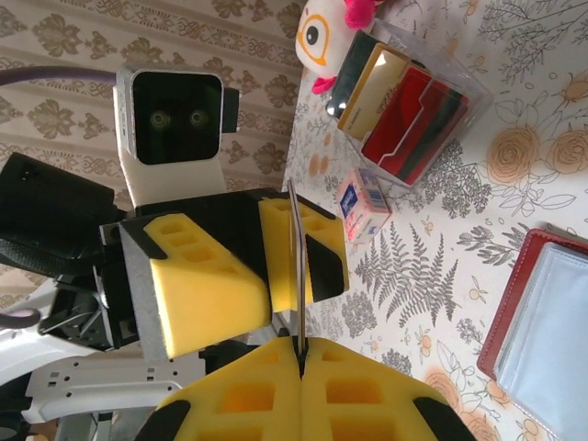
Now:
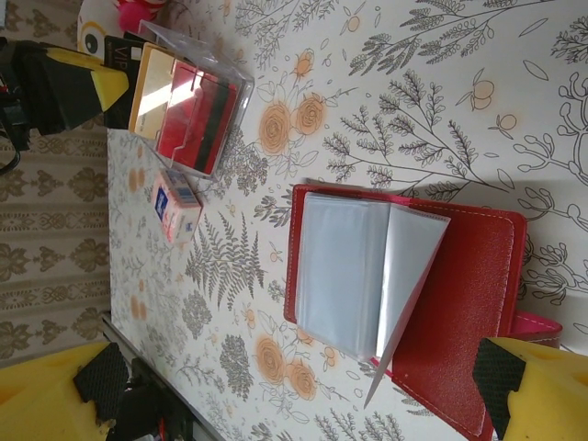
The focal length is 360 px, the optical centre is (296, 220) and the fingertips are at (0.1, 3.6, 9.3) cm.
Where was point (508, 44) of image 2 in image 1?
out of view
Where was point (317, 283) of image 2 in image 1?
[544, 350]
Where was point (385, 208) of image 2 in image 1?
out of view
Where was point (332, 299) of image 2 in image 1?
[563, 379]
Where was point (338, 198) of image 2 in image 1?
out of view
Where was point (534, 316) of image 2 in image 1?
out of view
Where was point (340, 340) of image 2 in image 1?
[567, 431]
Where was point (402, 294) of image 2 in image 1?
out of view
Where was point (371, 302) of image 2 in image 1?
out of view
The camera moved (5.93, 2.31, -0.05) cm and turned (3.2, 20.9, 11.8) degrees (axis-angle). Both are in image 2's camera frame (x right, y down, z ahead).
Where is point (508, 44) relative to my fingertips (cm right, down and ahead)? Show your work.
In image 1: out of view, so can't triangulate
Estimated depth ≈ 16.1 cm
Right of the camera ≈ 9.6 cm
Down from the camera ≈ -8.0 cm
Offset = (right, down, depth) - fingertips = (9.6, -8.0, 16.1) - (0.1, 3.6, 9.3) = (9.5, -11.6, 6.8) cm
Between the fingers? no
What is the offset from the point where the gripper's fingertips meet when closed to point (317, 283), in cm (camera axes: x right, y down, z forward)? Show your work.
In image 1: (544, 350)
Lens distortion: small
Without the rotation = (544, 350) rotated by (-3.2, -20.9, -11.8) degrees = (405, 316)
Shift in x = 405 - 317 = 88 px
Pixels from centre = 405 - 296 = 109 px
Depth = (focal length × move right - pixels from centre × move ahead) / shift = (360 × 5.93 - 109 × (-0.05)) / 88 = (2134.8 - (-5.45)) / 88 = 2140.25 / 88 = 24.3 cm
Right of the camera = (x - centre x) × depth / focal length = (317 - 296) × 24.3 / 360 = 1.4 cm
Down from the camera = (y - centre y) × depth / focal length = (283 - 220) × 24.3 / 360 = 4.3 cm
Offset = (right, down, depth) - fingertips = (1.4, 4.3, 24.3) - (0.1, 3.6, 9.3) = (1.3, 0.7, 15.0) cm
Between the fingers? no
